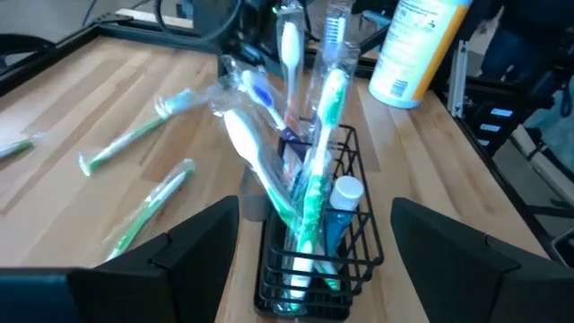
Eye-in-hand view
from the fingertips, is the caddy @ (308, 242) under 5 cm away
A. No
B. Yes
A.
